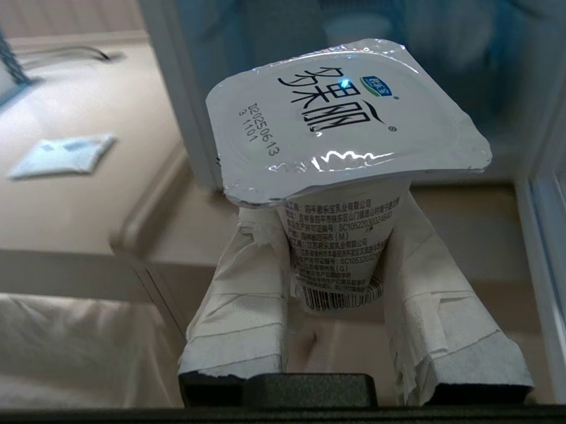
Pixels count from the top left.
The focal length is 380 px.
In this image, is the surface at (562, 70) over 0.1 metres away from the camera? True or false?
True
In this image, is the surface at (470, 39) over 0.18 metres away from the camera? True or false?
True
In this image, is the surface at (193, 265) over 0.9 metres away from the camera? True or false?
False
